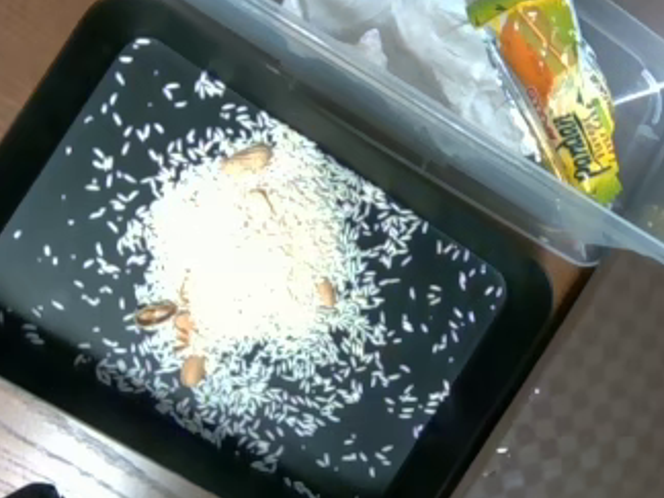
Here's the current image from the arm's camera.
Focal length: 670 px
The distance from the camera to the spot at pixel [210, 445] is 36.0 cm.
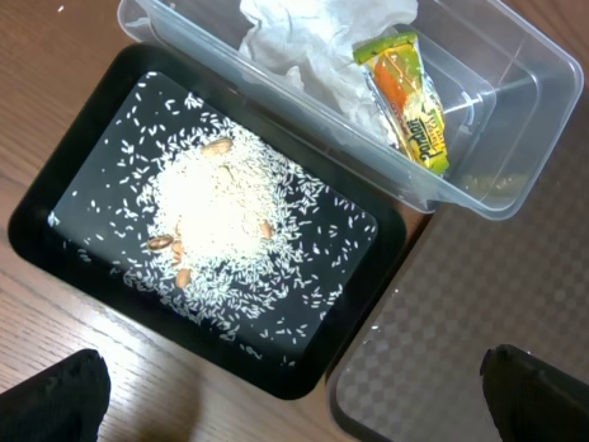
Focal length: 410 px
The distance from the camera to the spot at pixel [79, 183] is 33.5 cm.
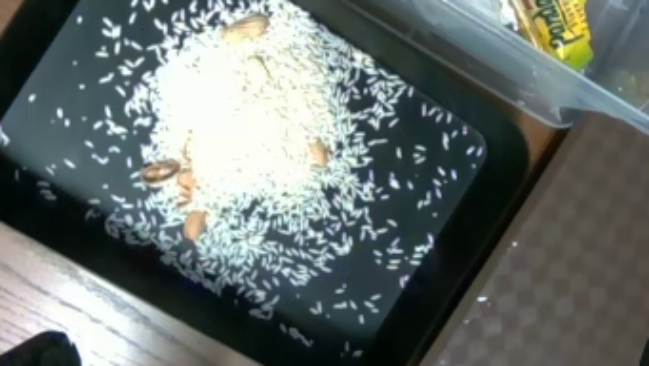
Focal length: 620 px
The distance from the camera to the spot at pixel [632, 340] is 41.1 cm.
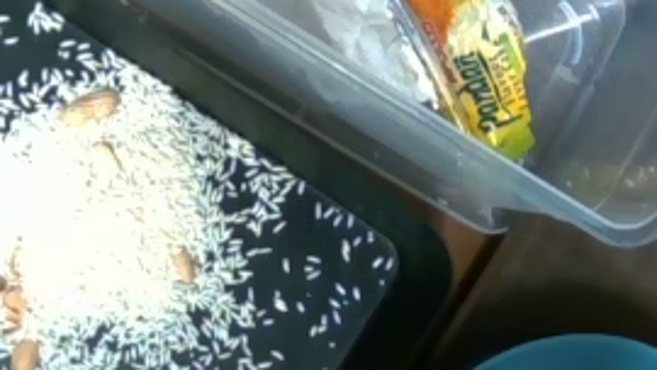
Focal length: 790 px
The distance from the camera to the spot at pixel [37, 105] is 34.0 cm.
